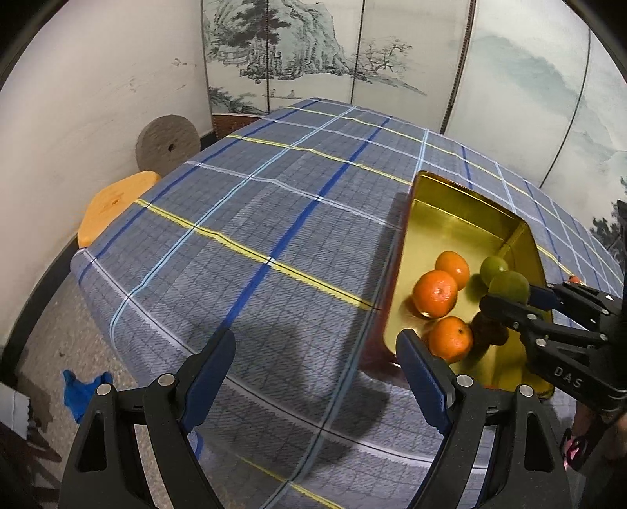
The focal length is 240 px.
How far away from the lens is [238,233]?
0.790 ft

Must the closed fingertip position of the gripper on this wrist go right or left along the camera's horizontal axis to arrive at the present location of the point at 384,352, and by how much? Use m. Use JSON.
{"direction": "right", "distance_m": 0.041}

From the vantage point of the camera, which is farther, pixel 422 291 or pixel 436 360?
pixel 422 291

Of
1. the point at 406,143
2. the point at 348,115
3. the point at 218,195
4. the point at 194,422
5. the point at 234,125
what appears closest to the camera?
the point at 194,422

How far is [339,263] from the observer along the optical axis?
0.740ft

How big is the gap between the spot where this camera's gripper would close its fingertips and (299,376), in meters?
0.056

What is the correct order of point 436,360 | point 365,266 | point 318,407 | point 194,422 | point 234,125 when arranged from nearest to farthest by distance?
point 194,422
point 436,360
point 318,407
point 365,266
point 234,125

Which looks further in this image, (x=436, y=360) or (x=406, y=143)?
(x=406, y=143)

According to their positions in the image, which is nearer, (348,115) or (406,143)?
(406,143)

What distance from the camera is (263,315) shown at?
0.189 metres

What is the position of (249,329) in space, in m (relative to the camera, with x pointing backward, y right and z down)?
(-0.181, -0.051, 0.051)

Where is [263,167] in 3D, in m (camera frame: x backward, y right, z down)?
(-0.322, -0.073, -0.141)

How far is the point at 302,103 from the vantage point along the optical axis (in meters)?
0.541

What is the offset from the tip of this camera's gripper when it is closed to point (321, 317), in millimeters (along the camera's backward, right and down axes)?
(-61, 7, 8)

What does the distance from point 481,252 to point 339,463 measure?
0.894 ft

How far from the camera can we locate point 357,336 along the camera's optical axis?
0.183m

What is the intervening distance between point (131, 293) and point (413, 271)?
282 mm

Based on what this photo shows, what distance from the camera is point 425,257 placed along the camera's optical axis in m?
0.235

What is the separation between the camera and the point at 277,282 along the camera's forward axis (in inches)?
8.22

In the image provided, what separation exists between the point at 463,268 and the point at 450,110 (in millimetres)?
827

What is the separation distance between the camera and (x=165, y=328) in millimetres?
172

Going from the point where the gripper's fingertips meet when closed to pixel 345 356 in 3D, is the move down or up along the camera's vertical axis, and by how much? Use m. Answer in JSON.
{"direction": "down", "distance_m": 0.035}

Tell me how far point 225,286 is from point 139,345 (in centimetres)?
9.9

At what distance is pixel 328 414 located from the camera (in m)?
0.145

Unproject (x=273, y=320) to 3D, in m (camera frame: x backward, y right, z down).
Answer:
(-0.187, -0.033, 0.045)

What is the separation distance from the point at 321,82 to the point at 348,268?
3.846ft

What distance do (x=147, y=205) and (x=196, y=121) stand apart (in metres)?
1.497
